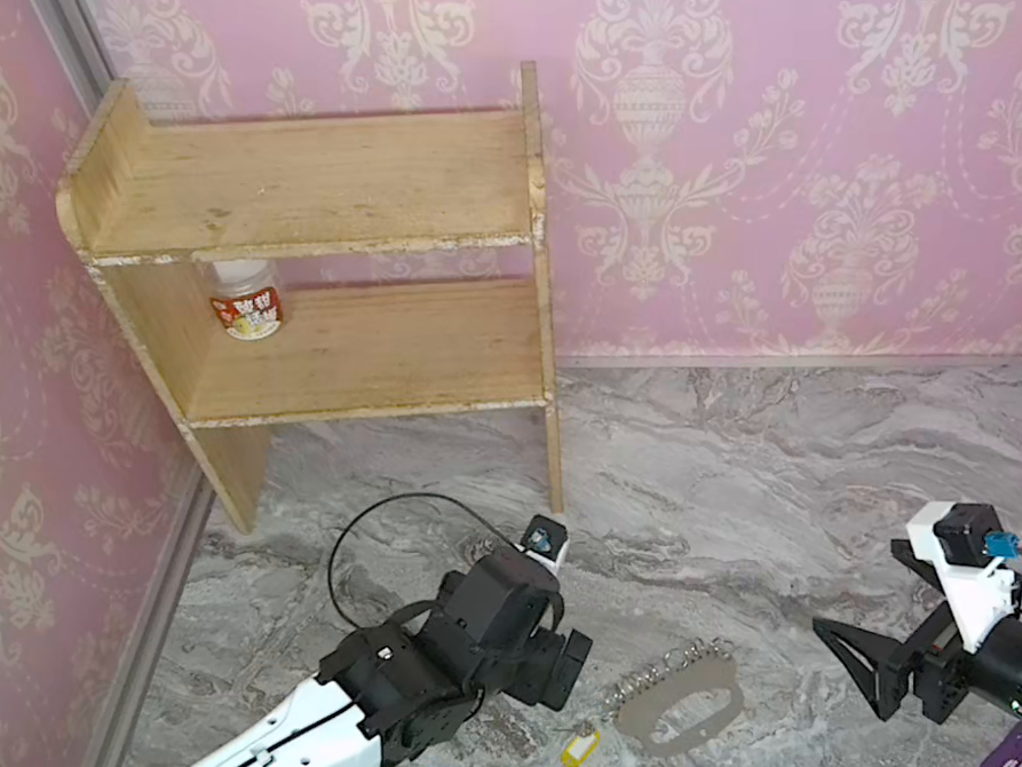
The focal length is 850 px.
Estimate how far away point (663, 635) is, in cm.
95.9
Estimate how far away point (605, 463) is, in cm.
111.9
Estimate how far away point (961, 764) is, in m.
0.863
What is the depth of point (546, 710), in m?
0.904
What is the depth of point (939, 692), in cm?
54.7
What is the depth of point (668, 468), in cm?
111.8
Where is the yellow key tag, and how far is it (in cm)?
(577, 751), 87.2 cm
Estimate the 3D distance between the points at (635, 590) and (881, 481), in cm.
36.3
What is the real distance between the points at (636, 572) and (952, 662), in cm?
50.2
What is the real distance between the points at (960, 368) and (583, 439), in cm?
56.3
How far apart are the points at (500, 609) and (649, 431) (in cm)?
61.2
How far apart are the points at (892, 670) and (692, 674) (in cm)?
41.1
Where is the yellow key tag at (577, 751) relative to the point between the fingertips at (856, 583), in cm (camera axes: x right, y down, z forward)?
-21.5, 21.0, 23.2
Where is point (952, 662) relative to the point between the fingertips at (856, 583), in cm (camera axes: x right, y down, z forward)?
3.2, 3.5, -9.6
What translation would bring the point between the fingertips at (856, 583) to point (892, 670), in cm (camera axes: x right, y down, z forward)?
-0.9, 3.9, -10.2
